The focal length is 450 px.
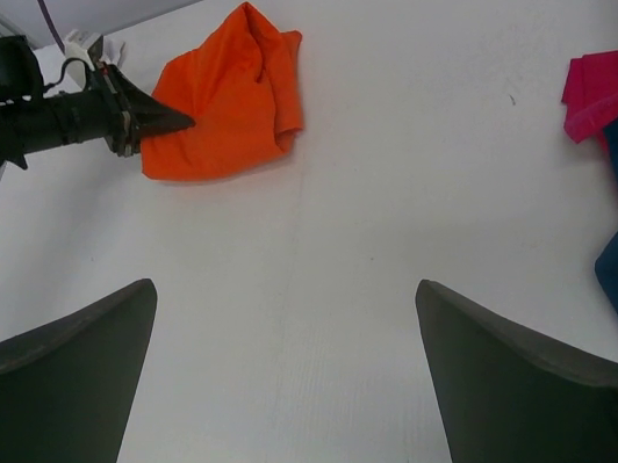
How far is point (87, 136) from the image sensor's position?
516 millimetres

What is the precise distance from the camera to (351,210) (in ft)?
1.509

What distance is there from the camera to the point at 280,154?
0.511 meters

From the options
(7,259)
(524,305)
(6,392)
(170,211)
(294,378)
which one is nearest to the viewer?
(6,392)

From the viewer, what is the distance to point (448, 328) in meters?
0.123

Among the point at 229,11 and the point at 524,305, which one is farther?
the point at 229,11

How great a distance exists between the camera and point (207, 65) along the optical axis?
1.851ft

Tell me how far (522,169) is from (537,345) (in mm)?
352

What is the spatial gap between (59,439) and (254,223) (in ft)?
1.371

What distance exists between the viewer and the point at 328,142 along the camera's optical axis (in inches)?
19.83

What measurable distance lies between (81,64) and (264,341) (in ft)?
1.270

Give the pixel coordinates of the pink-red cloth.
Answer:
[610,88]

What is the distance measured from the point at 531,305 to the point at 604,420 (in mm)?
330

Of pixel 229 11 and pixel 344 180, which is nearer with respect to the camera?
pixel 344 180

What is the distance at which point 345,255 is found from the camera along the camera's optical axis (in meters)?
0.443

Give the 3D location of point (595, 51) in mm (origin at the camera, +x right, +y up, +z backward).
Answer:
(259, 163, -421)

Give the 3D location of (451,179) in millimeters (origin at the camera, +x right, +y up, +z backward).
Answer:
(132, 49, -430)

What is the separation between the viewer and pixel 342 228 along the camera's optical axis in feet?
1.499
